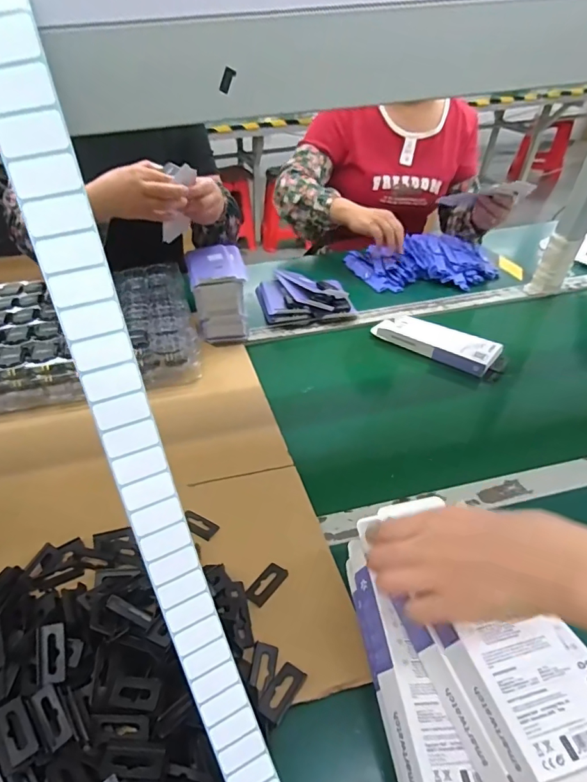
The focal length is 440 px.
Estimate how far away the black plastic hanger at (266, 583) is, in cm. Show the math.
Edges: (281, 566), (249, 603)
Real size ≈ 5.0 cm
Size in the image = √((281 - 249)² + (603 - 566)²) = 49 px
Distance from the camera = focal length · real size / size in the image = 440 · 5.0 / 49 = 44.9 cm
